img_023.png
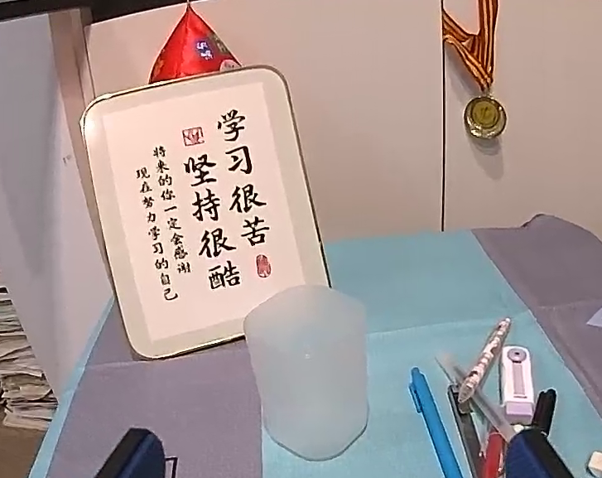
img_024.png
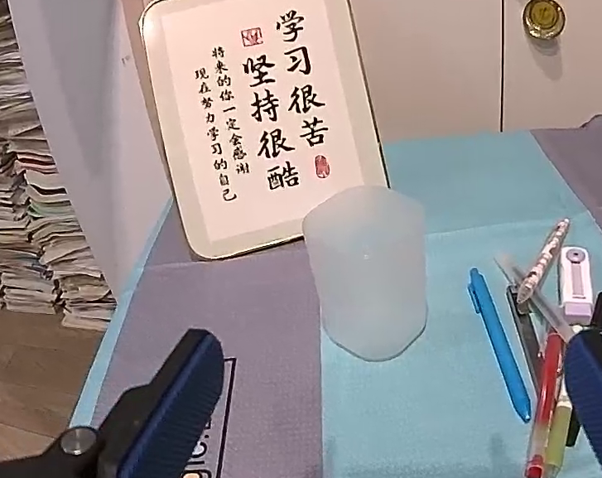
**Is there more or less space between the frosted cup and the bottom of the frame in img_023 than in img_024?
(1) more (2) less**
(2) less

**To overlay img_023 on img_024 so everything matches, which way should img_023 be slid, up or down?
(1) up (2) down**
(1) up

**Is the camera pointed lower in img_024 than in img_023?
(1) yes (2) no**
(1) yes

